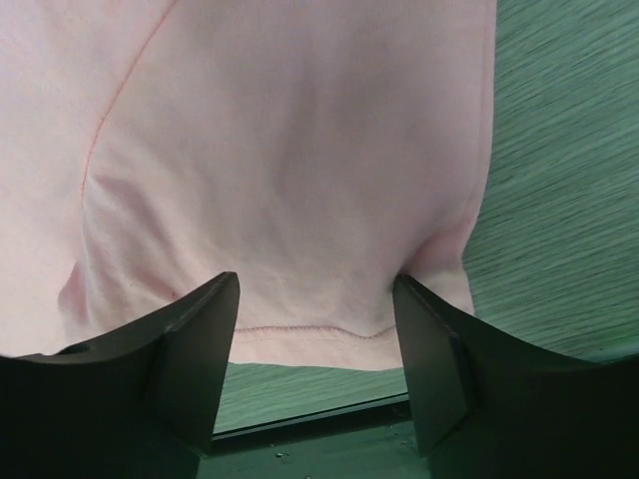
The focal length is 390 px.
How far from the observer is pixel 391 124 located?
4.53 inches

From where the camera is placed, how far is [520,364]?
0.07 metres

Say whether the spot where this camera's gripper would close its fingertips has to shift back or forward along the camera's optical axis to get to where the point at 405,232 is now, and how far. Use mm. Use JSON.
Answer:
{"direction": "back", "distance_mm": 20}

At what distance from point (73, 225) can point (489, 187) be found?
0.16 metres

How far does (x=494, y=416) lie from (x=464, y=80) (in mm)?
84

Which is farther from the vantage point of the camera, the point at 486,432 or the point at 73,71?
the point at 73,71

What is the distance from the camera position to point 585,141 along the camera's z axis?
4.37 inches

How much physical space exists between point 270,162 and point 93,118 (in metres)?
0.07

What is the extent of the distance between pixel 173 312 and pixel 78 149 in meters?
0.09

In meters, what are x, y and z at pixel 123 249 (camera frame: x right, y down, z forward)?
(-0.081, 0.005, 0.160)

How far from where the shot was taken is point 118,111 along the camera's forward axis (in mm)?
133

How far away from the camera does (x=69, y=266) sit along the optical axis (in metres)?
0.18

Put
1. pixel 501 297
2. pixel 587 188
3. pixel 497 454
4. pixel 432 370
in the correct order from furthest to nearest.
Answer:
pixel 501 297 → pixel 587 188 → pixel 432 370 → pixel 497 454

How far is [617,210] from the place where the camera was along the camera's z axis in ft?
0.39

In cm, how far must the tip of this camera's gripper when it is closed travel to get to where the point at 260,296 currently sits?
2.6

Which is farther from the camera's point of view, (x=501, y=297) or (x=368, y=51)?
(x=501, y=297)

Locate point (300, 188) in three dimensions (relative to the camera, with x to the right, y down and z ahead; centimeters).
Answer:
(-0.7, -1.7, 13.3)

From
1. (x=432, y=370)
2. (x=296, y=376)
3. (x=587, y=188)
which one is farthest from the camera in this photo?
(x=296, y=376)

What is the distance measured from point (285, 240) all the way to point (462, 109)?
7.4 cm

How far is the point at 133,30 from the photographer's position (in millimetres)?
118

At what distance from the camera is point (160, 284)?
0.549ft

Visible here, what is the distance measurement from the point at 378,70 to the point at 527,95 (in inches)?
1.65

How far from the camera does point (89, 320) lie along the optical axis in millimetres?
185

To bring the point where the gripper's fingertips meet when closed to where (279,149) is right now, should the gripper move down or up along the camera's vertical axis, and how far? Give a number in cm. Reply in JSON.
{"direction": "up", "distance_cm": 4.7}

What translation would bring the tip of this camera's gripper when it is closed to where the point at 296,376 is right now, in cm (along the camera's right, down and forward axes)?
(-0.9, 5.0, 4.3)

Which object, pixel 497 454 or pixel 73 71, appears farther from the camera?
pixel 73 71

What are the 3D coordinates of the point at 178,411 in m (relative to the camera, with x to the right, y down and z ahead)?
(-0.032, 0.038, 0.086)
